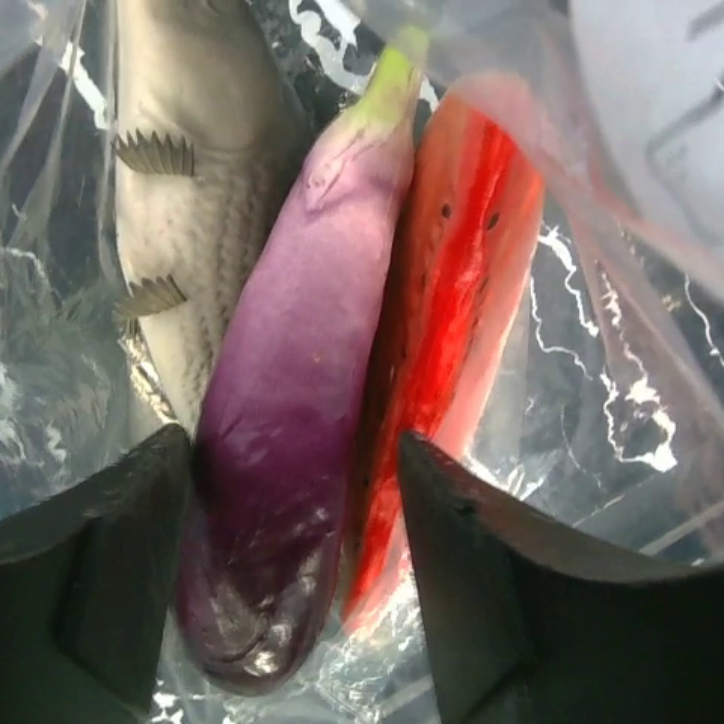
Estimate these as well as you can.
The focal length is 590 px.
**Question:** The white label, left of the hand or right of it?
**Answer:** right

